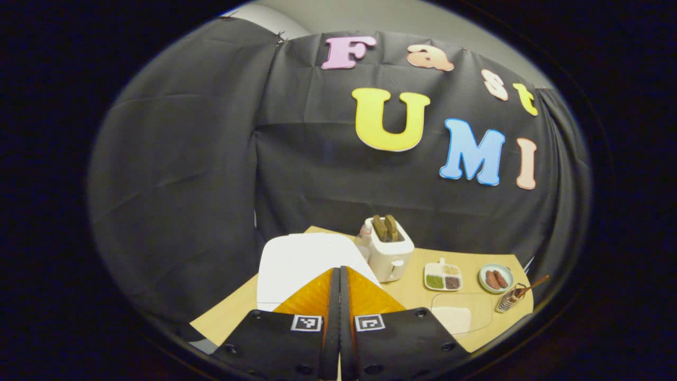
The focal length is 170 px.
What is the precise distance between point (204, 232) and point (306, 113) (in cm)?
81.0

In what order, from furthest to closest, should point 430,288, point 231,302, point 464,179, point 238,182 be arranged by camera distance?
point 238,182, point 464,179, point 430,288, point 231,302

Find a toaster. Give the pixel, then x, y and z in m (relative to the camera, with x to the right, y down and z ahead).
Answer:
[390,248], at (0.152, 0.185, 0.463)

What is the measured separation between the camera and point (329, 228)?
2.864ft

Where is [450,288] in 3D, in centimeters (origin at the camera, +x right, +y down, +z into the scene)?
(39.3, 37.8, 41.2)

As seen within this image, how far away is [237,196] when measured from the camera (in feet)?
2.48

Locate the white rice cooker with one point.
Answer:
(301, 259)

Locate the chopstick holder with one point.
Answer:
(509, 301)

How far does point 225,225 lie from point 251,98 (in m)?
0.77

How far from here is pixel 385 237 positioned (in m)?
0.52

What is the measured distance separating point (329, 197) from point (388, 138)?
1.393 feet

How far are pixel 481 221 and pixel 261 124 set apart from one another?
1.35 metres

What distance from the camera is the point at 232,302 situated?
325 millimetres

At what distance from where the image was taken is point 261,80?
2.289 feet

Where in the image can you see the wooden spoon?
(531,286)

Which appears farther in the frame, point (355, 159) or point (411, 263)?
point (355, 159)

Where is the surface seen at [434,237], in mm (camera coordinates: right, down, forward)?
(498, 260, 759)

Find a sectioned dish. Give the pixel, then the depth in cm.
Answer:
(443, 277), 47.5 cm

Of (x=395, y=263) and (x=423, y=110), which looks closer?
(x=395, y=263)

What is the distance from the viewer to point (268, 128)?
0.81 metres

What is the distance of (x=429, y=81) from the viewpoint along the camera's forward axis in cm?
53.6

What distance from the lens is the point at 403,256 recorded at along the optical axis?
1.479ft

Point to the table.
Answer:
(232,312)
